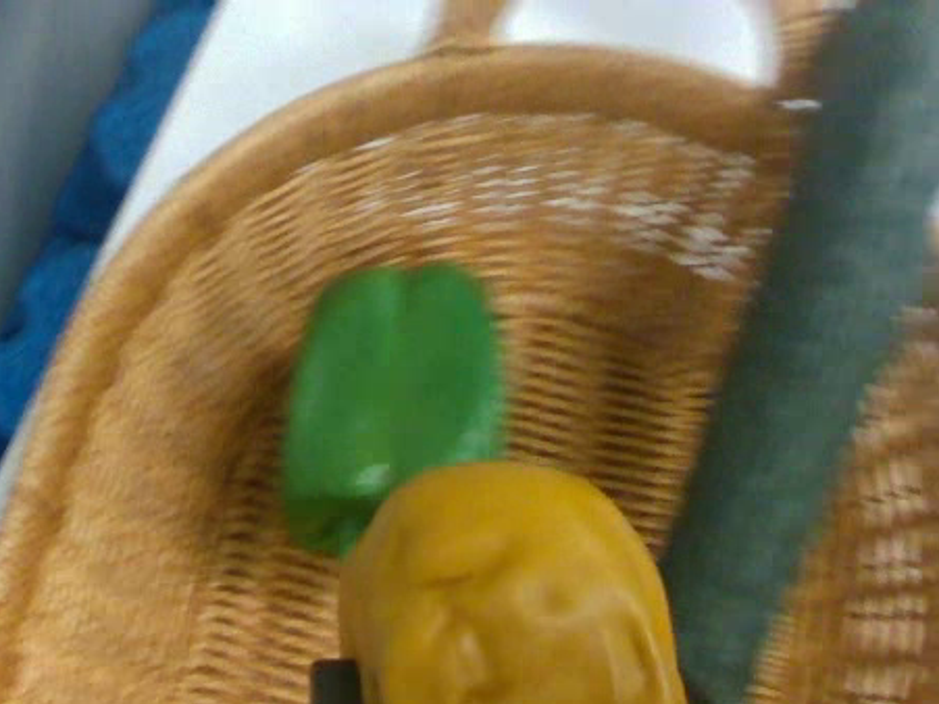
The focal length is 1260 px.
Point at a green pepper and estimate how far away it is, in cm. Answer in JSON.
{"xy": [392, 398], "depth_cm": 34.5}
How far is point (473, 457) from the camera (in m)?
0.337
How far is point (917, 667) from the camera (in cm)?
35.3
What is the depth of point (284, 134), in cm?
37.0
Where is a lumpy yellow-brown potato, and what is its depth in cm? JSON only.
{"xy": [523, 667], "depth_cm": 15.1}
